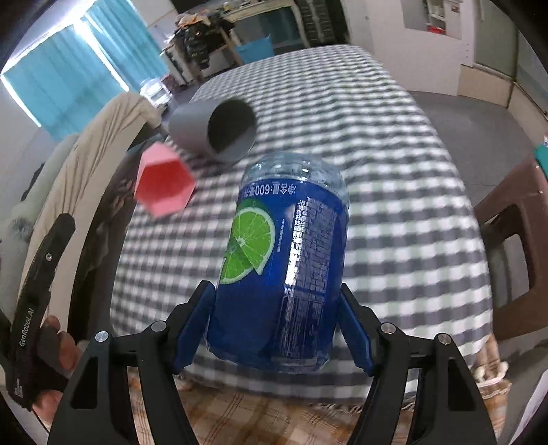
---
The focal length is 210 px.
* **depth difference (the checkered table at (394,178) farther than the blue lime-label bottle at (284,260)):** 6.3 cm.
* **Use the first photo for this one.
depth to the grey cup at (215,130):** 24.1 cm.
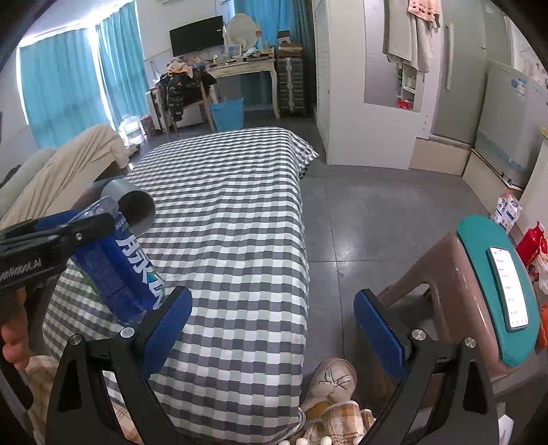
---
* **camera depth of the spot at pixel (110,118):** 239.2 cm.
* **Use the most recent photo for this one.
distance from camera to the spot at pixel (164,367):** 14.3 cm.
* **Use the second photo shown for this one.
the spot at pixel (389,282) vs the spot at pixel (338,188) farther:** The spot at pixel (338,188).
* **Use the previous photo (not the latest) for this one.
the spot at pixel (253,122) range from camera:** 21.7 cm.
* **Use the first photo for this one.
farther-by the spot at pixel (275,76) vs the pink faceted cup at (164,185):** 10.7 cm.
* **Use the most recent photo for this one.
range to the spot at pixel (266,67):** 170.2 cm.
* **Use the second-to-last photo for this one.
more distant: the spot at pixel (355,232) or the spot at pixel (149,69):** The spot at pixel (149,69).
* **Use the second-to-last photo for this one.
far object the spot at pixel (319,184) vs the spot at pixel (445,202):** The spot at pixel (445,202).
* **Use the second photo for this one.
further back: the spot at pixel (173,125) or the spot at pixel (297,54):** The spot at pixel (173,125).
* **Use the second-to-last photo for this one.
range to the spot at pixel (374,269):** 13.1 cm.
